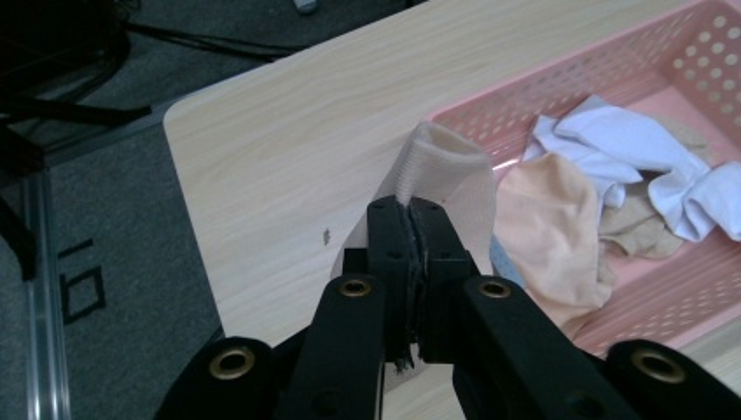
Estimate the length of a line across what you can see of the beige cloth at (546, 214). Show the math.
Real size ≈ 13.4 cm
Opposite edges: (518, 164), (599, 307)
Size in the image = √((599 - 518)² + (307 - 164)²) = 164 px
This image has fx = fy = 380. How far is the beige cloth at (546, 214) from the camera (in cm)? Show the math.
Distance = focal length · real size / size in the image = 380 · 13.4 / 164 = 31.0 cm
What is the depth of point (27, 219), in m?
1.06
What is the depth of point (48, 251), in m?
1.03
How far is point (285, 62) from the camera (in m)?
0.43
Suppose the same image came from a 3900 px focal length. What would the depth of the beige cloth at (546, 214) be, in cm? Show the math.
Distance = focal length · real size / size in the image = 3900 · 13.4 / 164 = 318.7 cm
